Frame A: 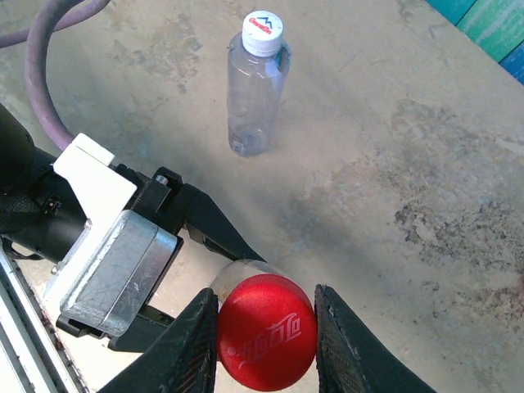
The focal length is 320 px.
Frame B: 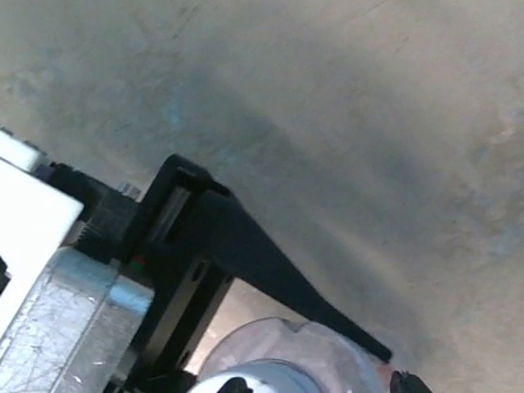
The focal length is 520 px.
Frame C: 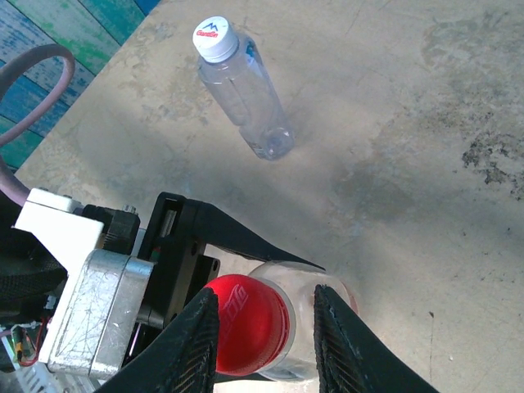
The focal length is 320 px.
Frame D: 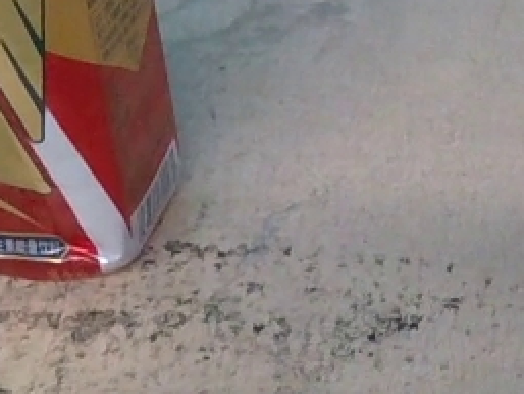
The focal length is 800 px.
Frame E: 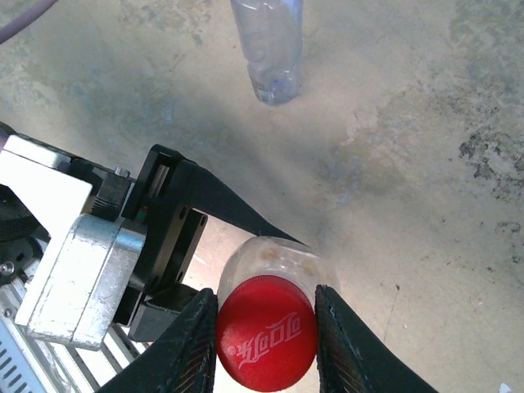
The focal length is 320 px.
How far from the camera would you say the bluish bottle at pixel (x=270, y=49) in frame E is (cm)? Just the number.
26.3

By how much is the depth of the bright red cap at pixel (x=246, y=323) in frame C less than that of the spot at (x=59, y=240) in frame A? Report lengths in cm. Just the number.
7.5

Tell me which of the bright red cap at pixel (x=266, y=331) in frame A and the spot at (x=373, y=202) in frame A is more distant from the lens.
spot at (x=373, y=202) in frame A

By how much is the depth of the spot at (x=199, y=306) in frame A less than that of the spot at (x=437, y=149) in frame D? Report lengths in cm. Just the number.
19.1

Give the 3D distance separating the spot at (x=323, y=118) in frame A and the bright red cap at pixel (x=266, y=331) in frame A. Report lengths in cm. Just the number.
39.0

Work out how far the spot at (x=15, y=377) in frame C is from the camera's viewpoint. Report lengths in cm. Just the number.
41.9

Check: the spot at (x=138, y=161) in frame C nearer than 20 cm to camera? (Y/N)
N

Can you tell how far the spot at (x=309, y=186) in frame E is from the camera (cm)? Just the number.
34.5

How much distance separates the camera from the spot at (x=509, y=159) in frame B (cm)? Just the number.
27.9

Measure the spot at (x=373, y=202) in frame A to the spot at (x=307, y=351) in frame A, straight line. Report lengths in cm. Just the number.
34.4

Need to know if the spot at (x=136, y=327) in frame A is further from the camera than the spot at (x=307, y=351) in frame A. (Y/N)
Y

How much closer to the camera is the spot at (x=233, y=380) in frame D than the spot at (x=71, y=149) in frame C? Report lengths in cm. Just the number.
33.3

